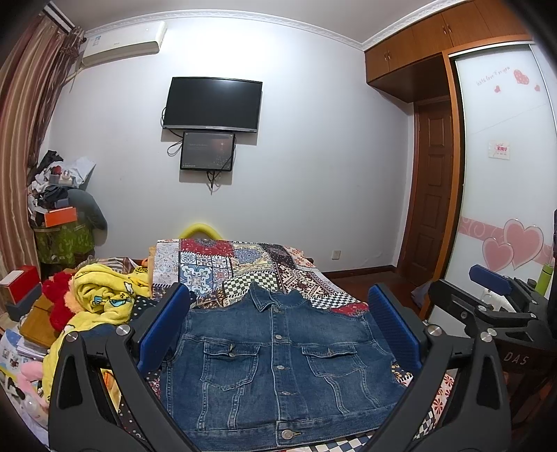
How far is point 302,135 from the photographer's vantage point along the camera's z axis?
5.251 ft

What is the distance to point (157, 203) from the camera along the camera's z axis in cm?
139.8

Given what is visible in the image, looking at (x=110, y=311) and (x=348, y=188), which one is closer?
(x=110, y=311)

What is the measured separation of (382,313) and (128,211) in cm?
173.0

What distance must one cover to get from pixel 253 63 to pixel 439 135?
1812 millimetres

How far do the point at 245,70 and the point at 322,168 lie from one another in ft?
3.38

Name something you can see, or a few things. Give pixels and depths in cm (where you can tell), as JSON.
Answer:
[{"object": "dark television", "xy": [213, 104], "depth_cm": 129.7}, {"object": "smaller screen", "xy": [207, 151], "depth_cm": 136.6}, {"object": "bed", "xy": [244, 271], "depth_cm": 77.0}, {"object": "yellow fleece blanket", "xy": [101, 303]}, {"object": "denim jacket", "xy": [279, 369], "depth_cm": 35.0}, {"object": "wooden wardrobe", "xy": [435, 38]}]

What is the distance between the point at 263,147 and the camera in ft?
5.05

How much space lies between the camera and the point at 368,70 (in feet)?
5.10

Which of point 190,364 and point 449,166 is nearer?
point 190,364

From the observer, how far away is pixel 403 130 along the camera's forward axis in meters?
1.88

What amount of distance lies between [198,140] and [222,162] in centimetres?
24.1

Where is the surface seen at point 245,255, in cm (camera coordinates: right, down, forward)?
(-14.7, 13.0, 89.8)

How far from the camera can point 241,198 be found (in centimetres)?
158.5

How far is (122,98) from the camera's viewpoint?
1094 millimetres

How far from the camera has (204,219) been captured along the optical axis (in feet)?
5.04

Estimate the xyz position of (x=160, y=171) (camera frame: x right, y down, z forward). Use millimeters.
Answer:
(-867, -391, 1352)

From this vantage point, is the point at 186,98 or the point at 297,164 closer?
the point at 186,98
